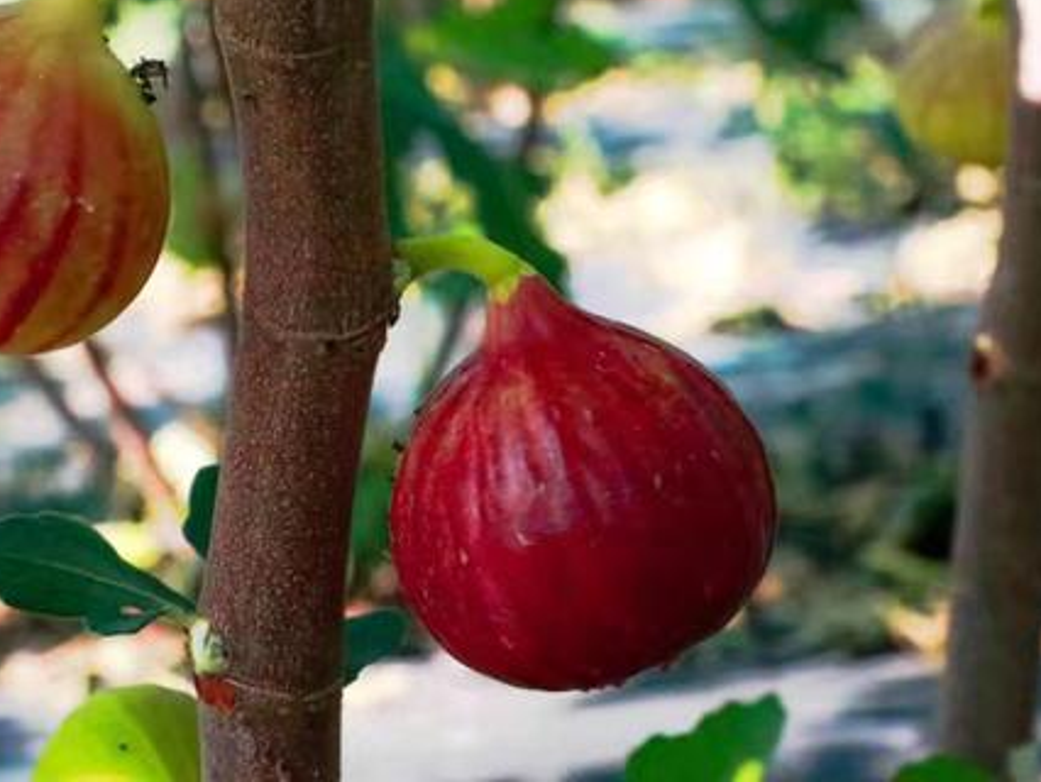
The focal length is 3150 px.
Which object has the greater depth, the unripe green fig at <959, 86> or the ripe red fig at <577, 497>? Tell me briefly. My answer is the unripe green fig.
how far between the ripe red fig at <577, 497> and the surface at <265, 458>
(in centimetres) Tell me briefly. About 4.7 cm apart.
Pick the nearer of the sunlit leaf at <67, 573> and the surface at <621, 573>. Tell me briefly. The surface at <621, 573> is in front.
